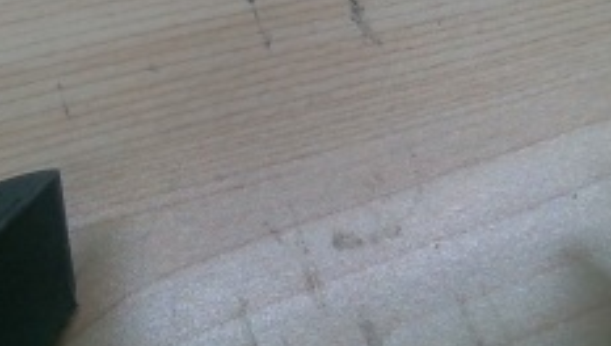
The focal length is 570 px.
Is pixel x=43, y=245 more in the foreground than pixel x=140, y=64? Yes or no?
Yes
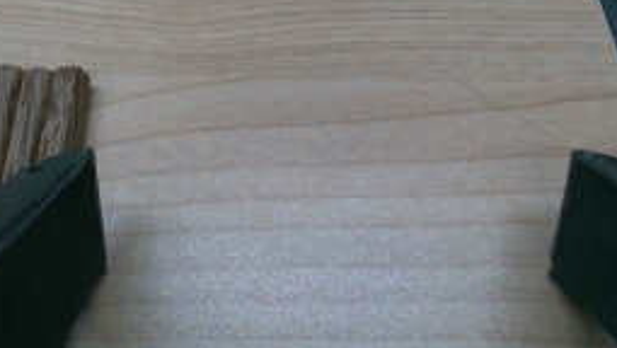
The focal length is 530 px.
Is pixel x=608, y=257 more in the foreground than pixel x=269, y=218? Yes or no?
Yes
